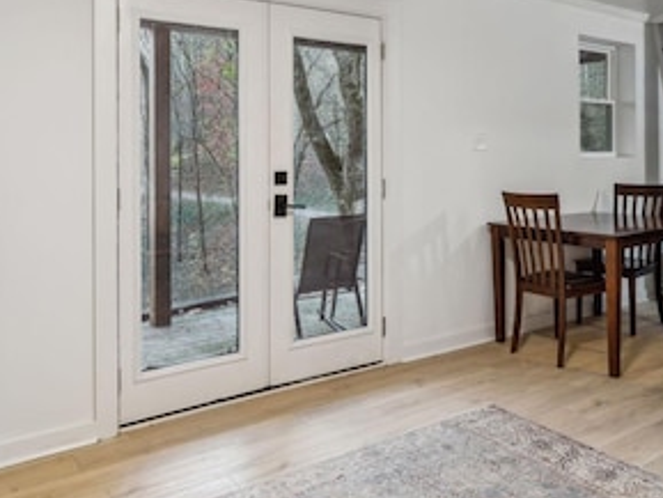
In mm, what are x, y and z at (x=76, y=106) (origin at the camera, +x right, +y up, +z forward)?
(-1068, 609, 2840)

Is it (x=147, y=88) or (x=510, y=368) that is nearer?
(x=147, y=88)

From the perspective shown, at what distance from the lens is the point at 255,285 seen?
3.44 m

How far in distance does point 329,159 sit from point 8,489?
203 centimetres

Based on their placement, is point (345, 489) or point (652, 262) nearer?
point (345, 489)

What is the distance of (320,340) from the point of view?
371 cm

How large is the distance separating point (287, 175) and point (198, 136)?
1.69 feet

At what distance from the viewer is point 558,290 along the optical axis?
379 cm

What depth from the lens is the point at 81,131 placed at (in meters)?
2.86

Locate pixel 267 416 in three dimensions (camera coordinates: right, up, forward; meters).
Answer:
(-0.29, -0.75, 3.24)

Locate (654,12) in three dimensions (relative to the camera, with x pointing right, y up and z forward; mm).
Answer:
(2557, 1863, 4982)

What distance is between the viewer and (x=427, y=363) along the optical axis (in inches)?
156

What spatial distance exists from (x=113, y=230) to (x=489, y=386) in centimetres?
202

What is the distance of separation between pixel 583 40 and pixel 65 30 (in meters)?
3.72

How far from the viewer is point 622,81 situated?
5.19 m

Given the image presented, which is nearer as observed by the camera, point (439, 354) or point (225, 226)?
point (225, 226)

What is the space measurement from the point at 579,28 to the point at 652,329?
7.19 ft

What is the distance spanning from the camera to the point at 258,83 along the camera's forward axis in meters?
3.28

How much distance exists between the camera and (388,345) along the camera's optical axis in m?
3.95

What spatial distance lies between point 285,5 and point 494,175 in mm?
1822

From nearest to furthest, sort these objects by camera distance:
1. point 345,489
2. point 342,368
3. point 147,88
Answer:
point 345,489
point 147,88
point 342,368

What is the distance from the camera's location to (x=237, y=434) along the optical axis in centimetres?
305

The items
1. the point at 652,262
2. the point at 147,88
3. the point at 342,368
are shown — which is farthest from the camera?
the point at 652,262
